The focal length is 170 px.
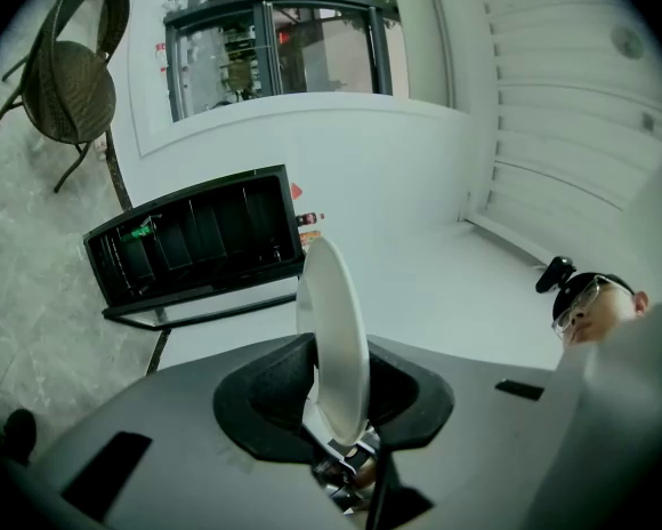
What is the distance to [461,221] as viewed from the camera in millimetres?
1500

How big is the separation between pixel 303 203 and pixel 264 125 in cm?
46.3

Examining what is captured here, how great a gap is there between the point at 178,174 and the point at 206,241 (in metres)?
0.385

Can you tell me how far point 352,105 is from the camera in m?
0.702

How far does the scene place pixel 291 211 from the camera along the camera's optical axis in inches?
22.82

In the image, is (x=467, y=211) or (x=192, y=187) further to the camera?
(x=467, y=211)

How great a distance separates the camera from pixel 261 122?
0.643 meters

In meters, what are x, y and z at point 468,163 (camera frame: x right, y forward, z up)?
(1.233, 1.142, 0.878)

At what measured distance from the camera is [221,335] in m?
0.748

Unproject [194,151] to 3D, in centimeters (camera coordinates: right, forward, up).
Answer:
(-67.1, 60.4, 54.5)

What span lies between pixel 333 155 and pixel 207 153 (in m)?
0.662

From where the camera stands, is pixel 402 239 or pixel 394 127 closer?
pixel 394 127

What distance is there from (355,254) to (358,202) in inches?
14.39

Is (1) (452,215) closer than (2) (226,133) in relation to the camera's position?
No

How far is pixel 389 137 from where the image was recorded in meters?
0.864

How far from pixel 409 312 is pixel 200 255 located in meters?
1.110

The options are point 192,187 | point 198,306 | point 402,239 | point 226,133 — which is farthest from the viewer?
point 402,239

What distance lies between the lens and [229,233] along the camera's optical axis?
2.515 feet

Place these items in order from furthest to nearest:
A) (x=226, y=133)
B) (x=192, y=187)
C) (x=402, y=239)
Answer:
(x=402, y=239) > (x=226, y=133) > (x=192, y=187)

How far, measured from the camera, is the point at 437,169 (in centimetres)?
108.5

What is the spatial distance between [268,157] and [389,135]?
28.64 inches

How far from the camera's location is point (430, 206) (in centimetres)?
125.0

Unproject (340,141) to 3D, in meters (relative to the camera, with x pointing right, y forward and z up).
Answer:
(0.054, 0.803, 0.674)
